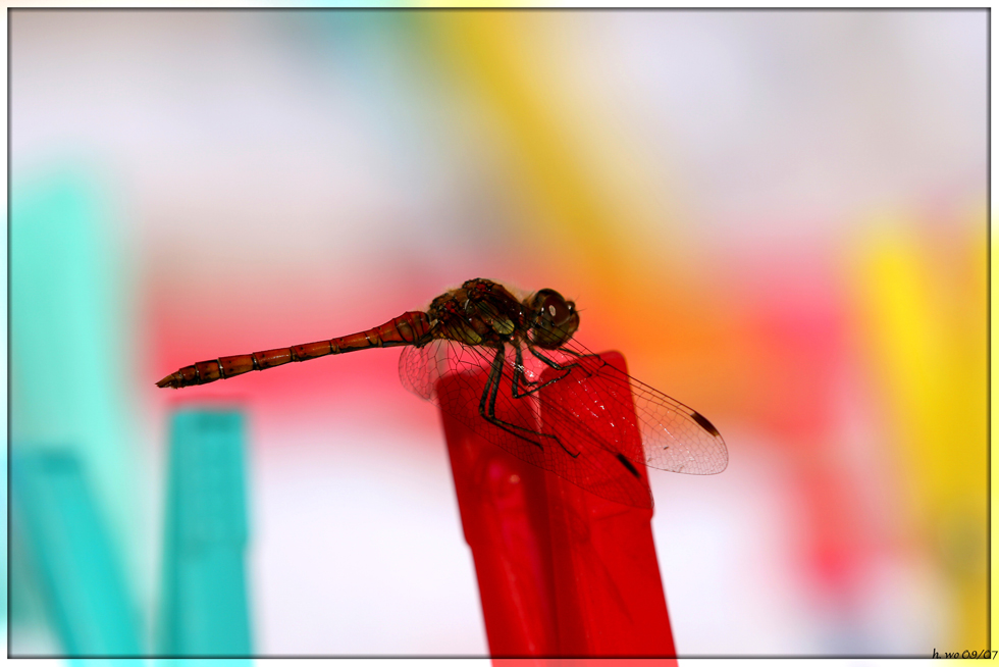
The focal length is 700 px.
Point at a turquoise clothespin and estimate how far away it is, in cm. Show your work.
Pixel: (206, 537)
Endpoints: (204, 654), (208, 409)
Span in pixels = sqrt((208 - 204)^2 + (654 - 409)^2) = 245 px
Real span ≈ 2.8 cm
Depth = focal length * real span / span in pixels = 700 * 2.8 / 245 = 8.0 cm
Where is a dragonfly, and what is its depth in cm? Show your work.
Pixel: (519, 389)
Endpoints: (180, 368), (727, 450)
Span in pixels = sqrt((727 - 180)^2 + (450 - 368)^2) = 553 px
Real span ≈ 5.4 cm
Depth = focal length * real span / span in pixels = 700 * 5.4 / 553 = 6.8 cm
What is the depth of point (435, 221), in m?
0.088
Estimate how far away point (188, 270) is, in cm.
8.7
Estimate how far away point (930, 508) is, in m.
0.091
